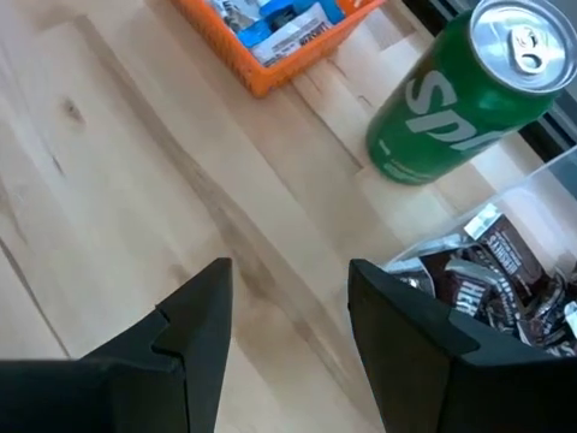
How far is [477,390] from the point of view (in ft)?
0.186

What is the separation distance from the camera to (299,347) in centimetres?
25.2

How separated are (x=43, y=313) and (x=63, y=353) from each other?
0.027 meters

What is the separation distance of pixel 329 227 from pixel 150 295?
12.7cm

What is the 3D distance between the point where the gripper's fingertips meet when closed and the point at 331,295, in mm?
159

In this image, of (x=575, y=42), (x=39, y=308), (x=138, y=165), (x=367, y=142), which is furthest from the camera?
(x=367, y=142)

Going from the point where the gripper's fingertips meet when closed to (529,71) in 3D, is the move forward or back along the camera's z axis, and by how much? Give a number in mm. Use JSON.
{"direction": "forward", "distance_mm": 70}

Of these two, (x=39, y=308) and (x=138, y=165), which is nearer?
(x=39, y=308)

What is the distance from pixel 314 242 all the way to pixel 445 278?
84mm

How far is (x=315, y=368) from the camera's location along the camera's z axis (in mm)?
250

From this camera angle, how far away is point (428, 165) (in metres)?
0.249

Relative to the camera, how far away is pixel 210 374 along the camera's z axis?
0.079 meters

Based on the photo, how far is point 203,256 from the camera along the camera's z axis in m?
0.255

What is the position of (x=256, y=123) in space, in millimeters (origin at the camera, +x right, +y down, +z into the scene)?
(-24, -68, 285)

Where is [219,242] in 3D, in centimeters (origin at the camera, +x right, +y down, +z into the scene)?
(-4.6, 1.7, 25.9)

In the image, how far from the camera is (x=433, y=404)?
0.223 ft

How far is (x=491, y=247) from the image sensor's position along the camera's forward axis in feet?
0.891

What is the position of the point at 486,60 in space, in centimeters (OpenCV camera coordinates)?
(8.8, -7.0, 18.0)

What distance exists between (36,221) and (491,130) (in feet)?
0.888

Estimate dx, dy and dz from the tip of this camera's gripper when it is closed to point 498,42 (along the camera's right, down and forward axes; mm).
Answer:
(91, -97, 73)

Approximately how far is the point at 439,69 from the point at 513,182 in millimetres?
158

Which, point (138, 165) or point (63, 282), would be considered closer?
point (63, 282)

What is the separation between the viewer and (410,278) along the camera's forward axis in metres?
0.248

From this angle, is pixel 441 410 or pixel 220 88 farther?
pixel 220 88

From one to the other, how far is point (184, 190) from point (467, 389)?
0.758ft

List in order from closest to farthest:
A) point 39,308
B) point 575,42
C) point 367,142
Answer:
1. point 575,42
2. point 39,308
3. point 367,142

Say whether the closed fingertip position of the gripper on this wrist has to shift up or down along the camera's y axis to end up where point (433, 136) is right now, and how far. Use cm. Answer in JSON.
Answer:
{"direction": "up", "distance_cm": 6.2}
